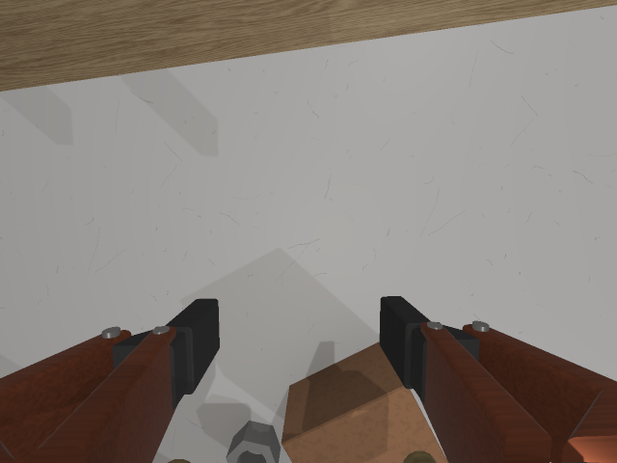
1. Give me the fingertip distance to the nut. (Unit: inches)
about 5.0 inches
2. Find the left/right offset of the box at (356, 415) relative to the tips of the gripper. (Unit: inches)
1.2 inches to the right
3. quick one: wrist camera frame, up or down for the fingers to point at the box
down
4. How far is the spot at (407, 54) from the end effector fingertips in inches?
about 7.0 inches
